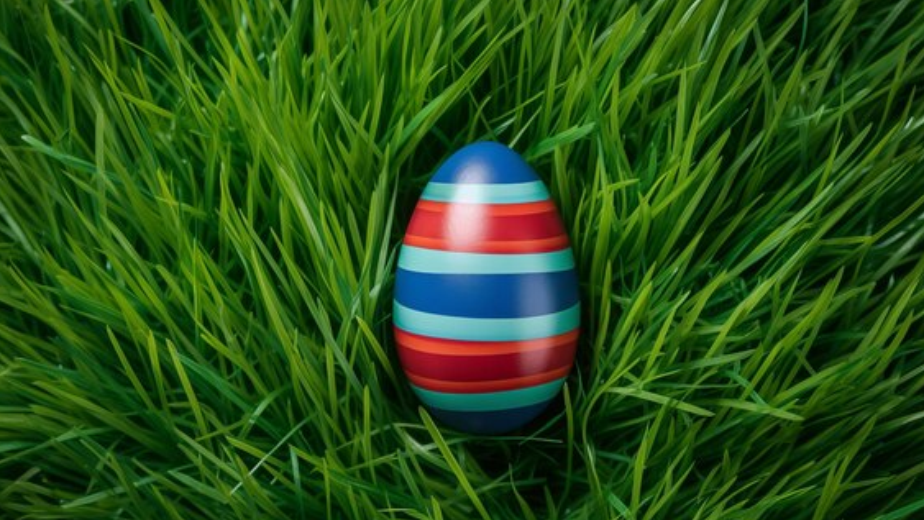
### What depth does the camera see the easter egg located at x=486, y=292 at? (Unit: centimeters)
31.4 cm

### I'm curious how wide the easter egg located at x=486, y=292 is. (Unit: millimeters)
39 mm

